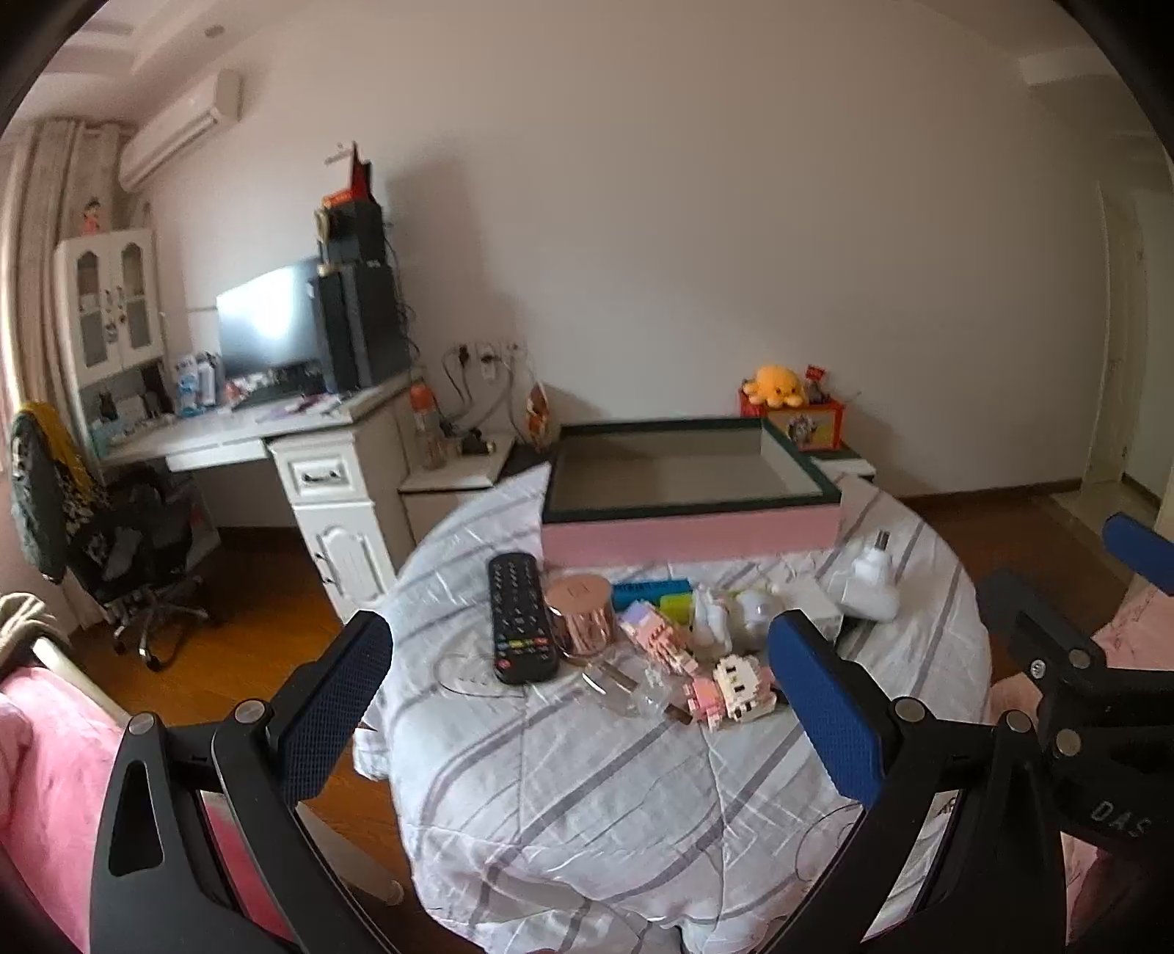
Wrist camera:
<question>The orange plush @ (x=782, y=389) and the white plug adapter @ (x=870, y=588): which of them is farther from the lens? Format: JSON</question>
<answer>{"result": "orange plush"}</answer>
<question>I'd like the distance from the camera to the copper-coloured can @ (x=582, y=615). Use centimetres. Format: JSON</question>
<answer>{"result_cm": 28.0}</answer>
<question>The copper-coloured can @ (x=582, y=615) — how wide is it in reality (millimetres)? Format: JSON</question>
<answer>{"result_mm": 38}</answer>
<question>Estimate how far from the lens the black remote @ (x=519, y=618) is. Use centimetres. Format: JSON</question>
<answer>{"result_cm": 32.2}</answer>
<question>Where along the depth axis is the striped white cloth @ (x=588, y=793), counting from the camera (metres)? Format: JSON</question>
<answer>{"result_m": 0.200}</answer>
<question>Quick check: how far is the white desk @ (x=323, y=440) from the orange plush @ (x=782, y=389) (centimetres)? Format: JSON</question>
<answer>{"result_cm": 131.3}</answer>
